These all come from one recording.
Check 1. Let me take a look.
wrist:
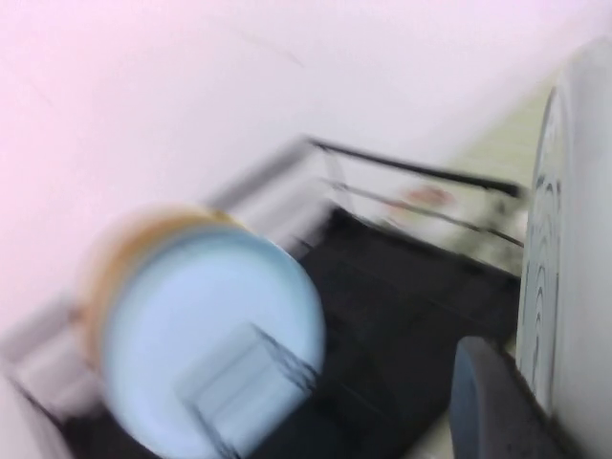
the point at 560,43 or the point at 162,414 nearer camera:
the point at 162,414
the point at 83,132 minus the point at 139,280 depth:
7 cm
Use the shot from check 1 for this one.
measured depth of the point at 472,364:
10 cm
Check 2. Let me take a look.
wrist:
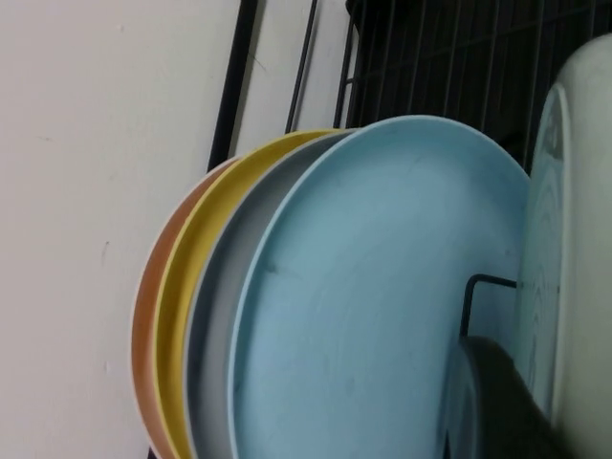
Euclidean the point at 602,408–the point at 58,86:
29 cm
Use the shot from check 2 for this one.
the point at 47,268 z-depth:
30 cm
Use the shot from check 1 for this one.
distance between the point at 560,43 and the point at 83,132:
76 cm
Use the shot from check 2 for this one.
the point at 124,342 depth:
32 cm
